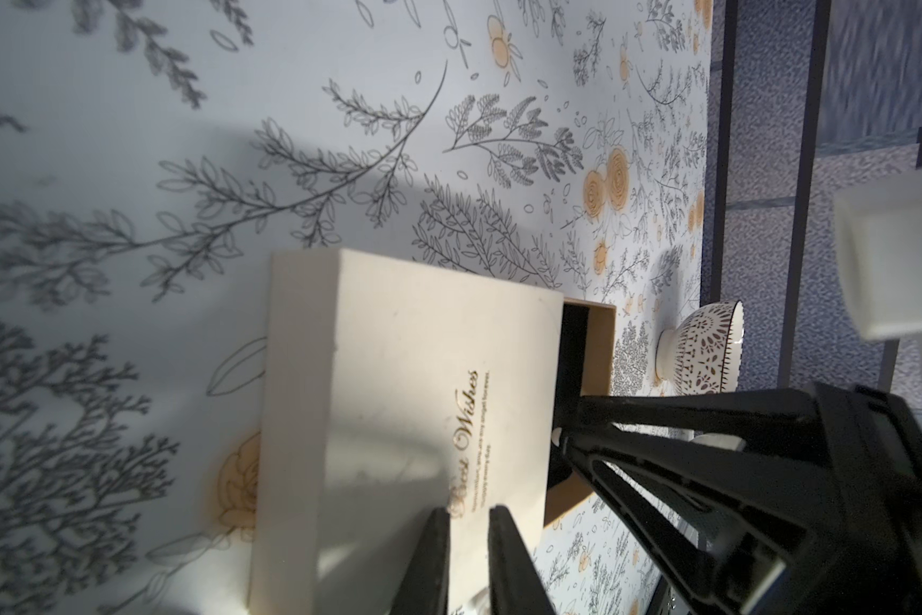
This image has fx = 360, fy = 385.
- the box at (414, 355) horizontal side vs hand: Left
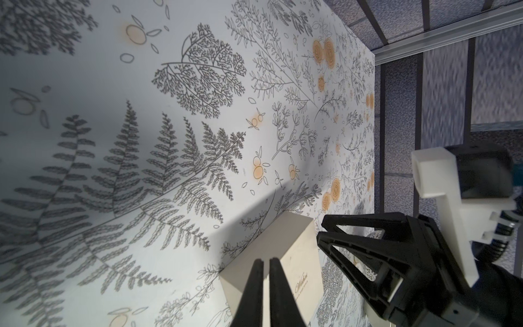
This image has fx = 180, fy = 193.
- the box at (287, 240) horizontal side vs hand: Right
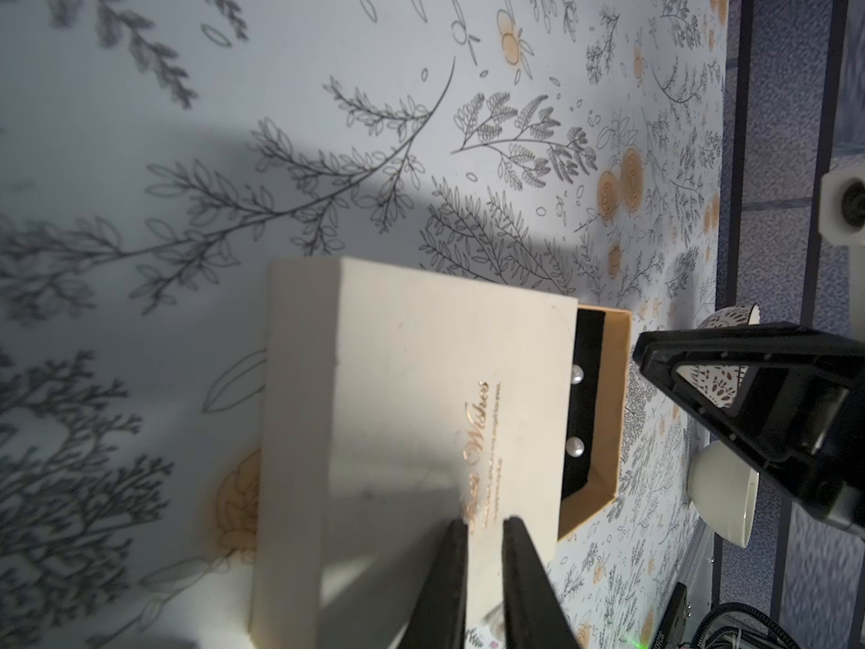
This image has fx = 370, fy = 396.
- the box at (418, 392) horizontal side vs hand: Left
